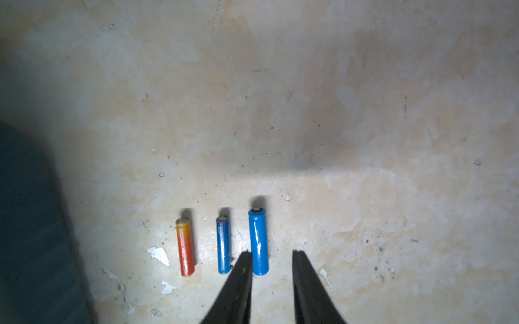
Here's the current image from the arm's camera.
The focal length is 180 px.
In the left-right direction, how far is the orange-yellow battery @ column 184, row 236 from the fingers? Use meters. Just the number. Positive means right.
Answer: -0.061
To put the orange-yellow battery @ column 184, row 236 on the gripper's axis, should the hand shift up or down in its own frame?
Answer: down
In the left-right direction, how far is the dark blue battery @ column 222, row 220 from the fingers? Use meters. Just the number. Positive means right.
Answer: -0.033
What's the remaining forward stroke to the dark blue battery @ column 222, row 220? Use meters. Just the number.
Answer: 0.044
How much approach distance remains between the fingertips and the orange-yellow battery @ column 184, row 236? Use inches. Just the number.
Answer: 1.4
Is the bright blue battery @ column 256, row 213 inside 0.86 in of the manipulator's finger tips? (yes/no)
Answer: no
